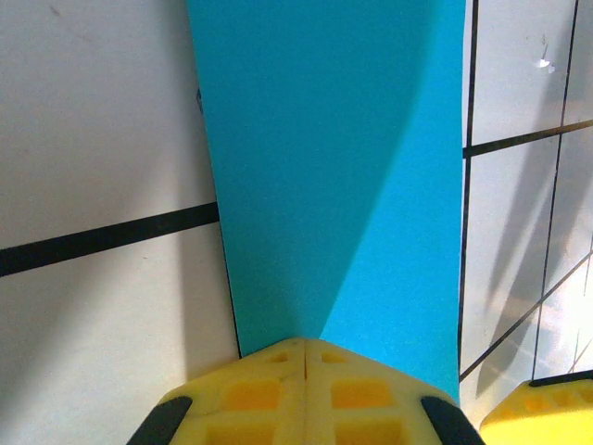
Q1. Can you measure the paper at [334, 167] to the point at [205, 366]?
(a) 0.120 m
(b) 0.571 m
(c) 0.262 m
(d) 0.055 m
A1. (d) 0.055 m

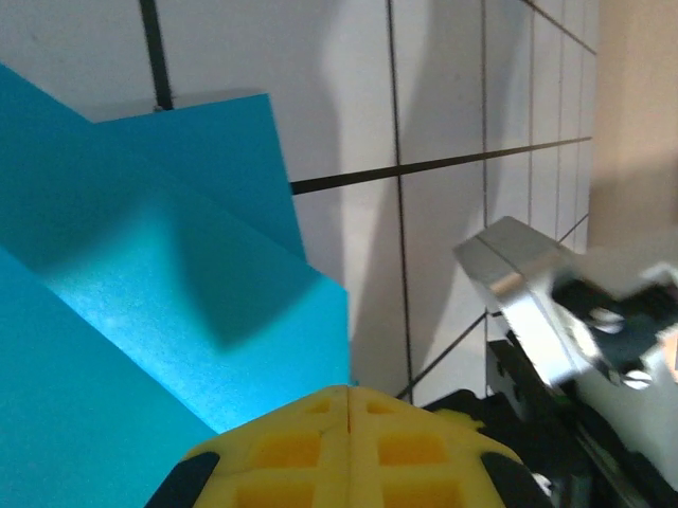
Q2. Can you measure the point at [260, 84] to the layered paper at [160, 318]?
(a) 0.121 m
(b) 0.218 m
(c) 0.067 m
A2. (c) 0.067 m

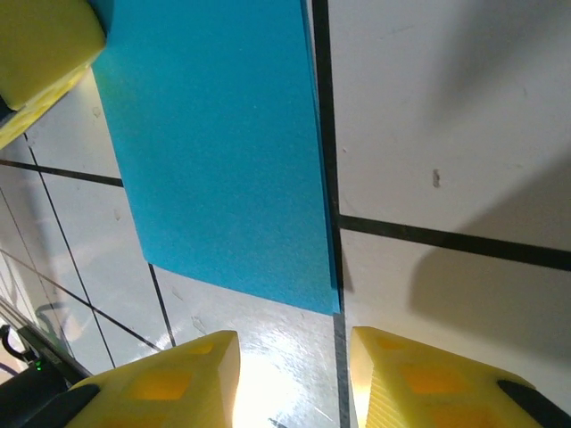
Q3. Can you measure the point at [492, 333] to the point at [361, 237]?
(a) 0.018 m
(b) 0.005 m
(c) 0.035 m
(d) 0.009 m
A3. (c) 0.035 m

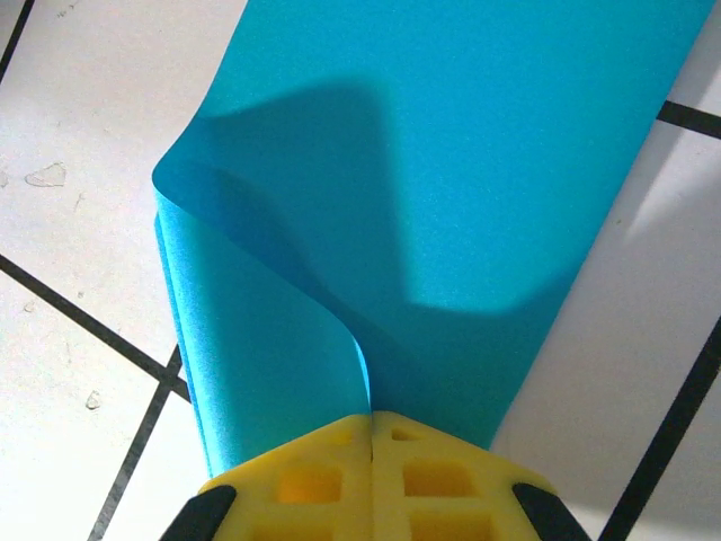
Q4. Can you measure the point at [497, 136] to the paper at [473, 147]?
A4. 0.005 m

